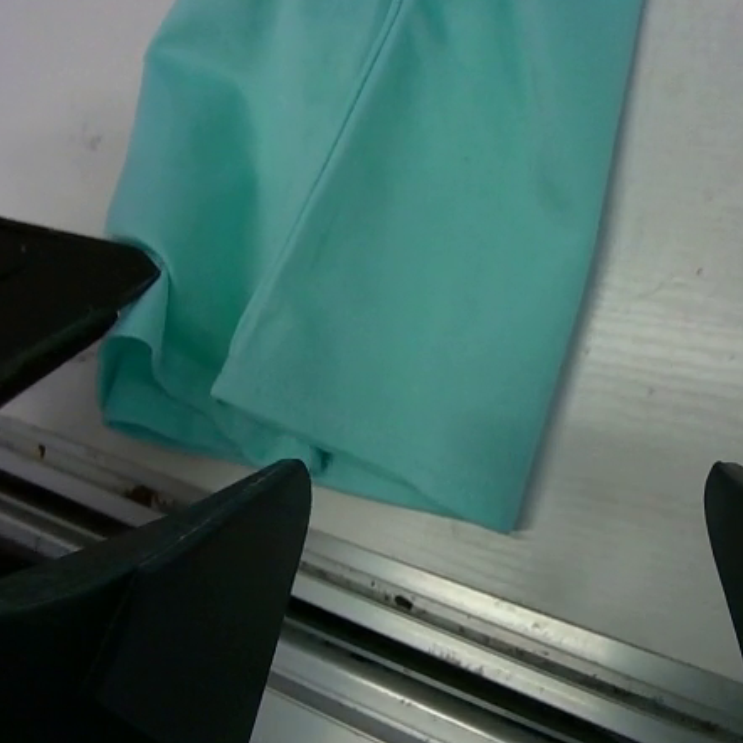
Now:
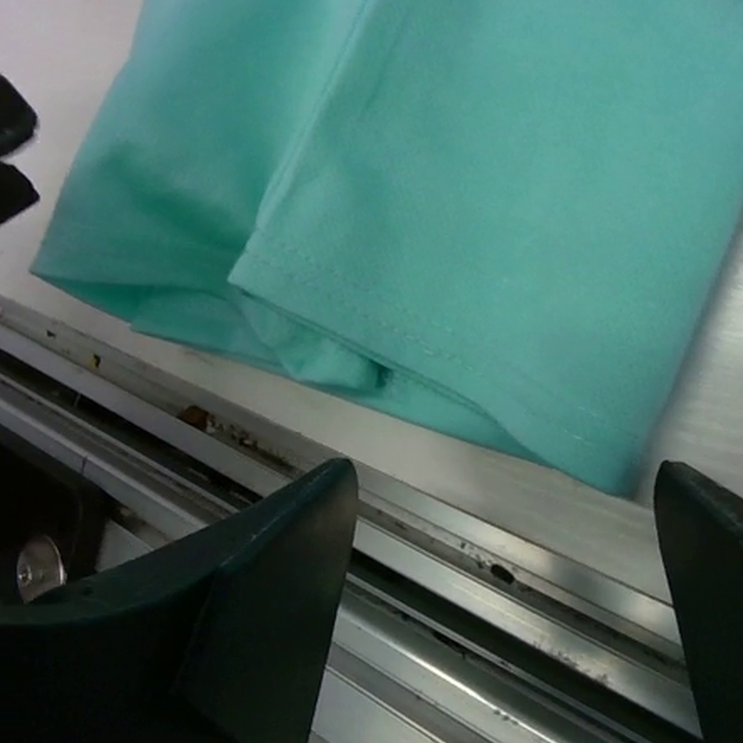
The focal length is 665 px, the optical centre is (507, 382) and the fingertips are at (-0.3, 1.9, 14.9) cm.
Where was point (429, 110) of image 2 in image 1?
[357, 268]
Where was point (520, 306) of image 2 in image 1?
[428, 406]
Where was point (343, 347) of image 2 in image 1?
[298, 440]
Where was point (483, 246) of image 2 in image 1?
[400, 364]
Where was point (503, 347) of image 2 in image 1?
[416, 434]
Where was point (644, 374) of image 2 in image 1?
[515, 449]
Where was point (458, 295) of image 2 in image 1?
[383, 399]
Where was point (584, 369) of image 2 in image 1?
[473, 447]
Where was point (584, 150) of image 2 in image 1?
[466, 299]
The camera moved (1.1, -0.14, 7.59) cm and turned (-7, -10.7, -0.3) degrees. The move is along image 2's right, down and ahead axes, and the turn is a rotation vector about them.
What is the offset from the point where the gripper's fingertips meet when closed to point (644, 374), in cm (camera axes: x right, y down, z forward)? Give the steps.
In image 1: (515, 449)
Lens distortion: small
Without the rotation = (515, 449) rotated by (7, 10.7, 0.3) degrees = (641, 368)
Disparity in y = 368 − 374 = -6 px, too small to triangulate
Estimated depth ≈ 14.6 cm
Right of the camera = (x − centre x) × depth ÷ focal length = (644 − 507) × 14.6 ÷ 665 = 3.0 cm
Down from the camera = (y − centre y) × depth ÷ focal length = (374 − 382) × 14.6 ÷ 665 = -0.2 cm
Offset = (right, down, depth) − fingertips = (3.0, -0.2, 14.6) − (-0.3, 1.9, 14.9) = (3.3, -2.1, -0.3) cm
If I closed now, would that point be between the fingertips? maybe
